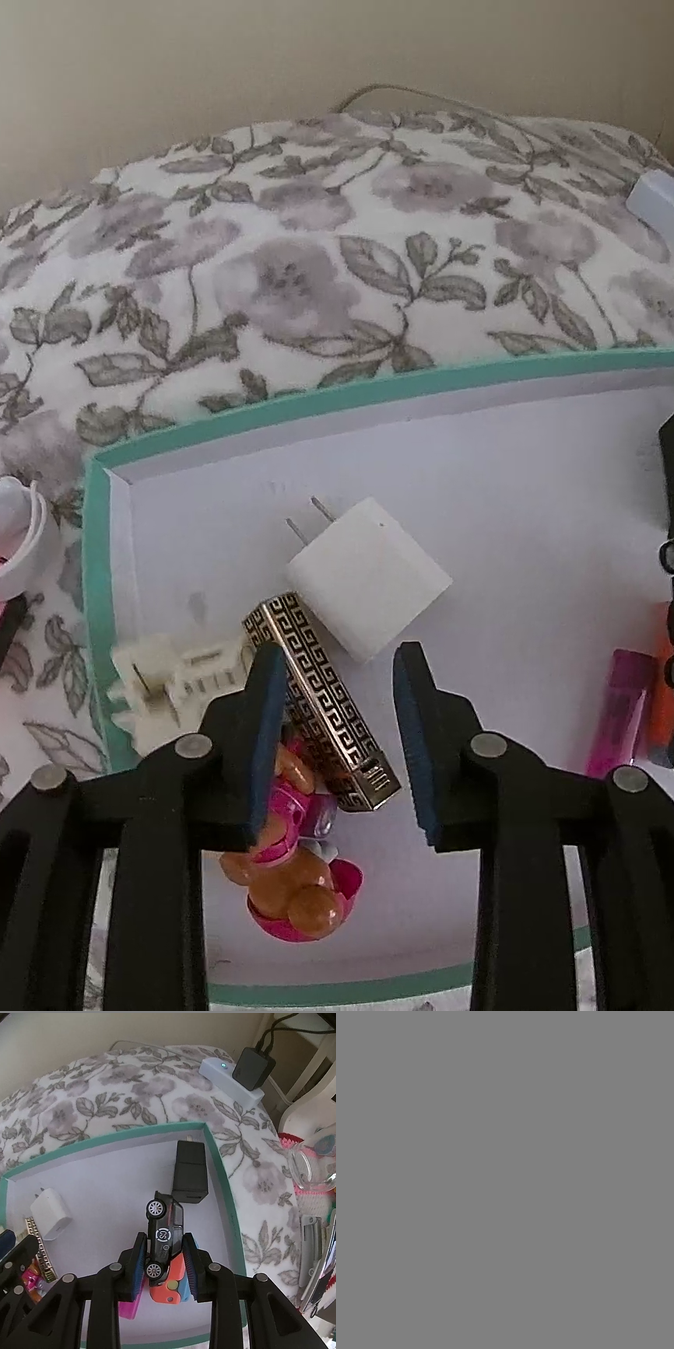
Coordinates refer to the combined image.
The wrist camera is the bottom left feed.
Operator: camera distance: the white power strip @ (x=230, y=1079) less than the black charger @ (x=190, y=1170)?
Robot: No
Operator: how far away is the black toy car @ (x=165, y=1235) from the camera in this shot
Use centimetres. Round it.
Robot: 10 centimeters
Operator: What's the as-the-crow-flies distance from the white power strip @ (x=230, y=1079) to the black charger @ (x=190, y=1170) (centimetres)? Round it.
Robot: 19 centimeters
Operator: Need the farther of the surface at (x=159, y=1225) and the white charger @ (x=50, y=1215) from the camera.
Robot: The white charger @ (x=50, y=1215)
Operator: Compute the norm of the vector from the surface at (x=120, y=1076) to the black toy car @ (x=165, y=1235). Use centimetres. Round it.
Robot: 27 centimeters
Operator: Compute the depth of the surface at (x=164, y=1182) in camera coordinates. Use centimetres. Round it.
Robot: 17 centimeters
